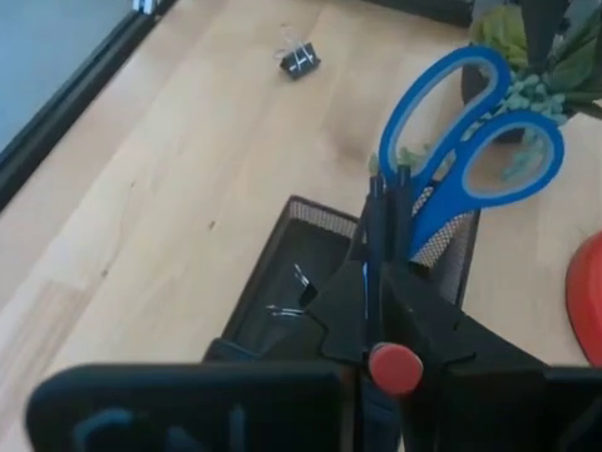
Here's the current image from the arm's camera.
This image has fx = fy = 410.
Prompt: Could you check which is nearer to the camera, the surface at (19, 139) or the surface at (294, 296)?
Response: the surface at (294, 296)

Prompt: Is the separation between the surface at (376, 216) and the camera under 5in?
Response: nope

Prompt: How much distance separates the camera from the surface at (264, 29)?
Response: 15.9in

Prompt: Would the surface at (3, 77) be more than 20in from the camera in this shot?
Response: yep

